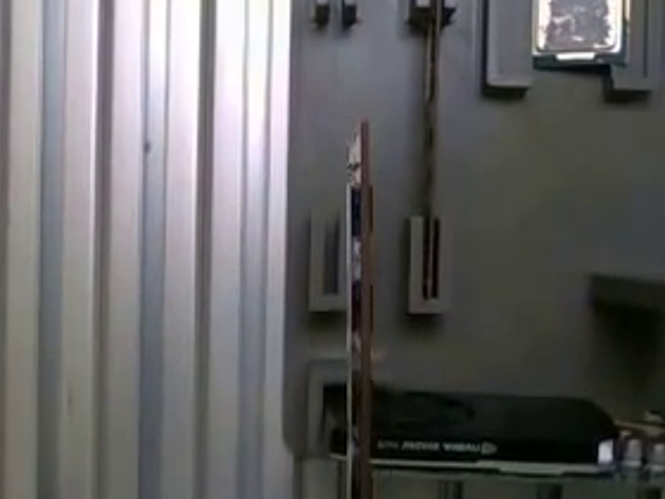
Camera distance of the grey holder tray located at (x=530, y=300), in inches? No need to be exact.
About 14 in.

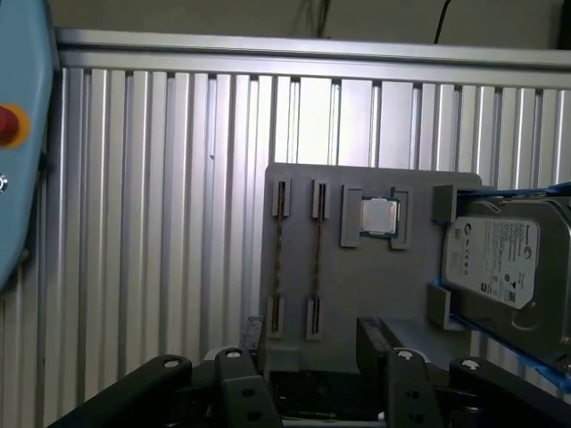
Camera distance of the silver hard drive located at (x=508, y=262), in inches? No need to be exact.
About 9 in.

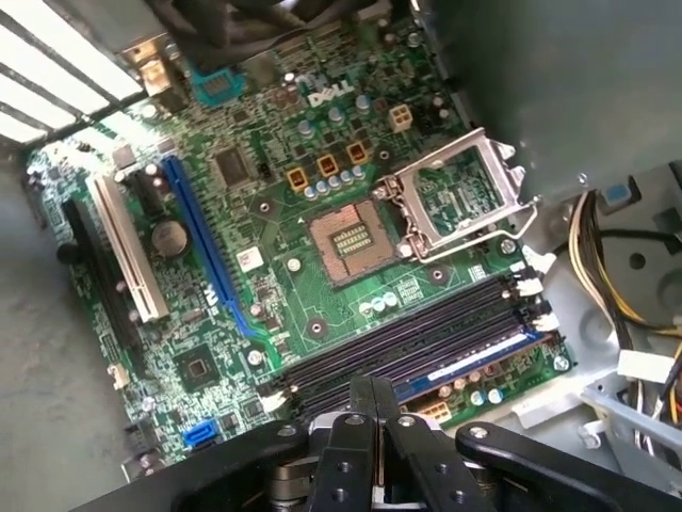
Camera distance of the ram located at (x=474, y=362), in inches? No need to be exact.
About 8 in.

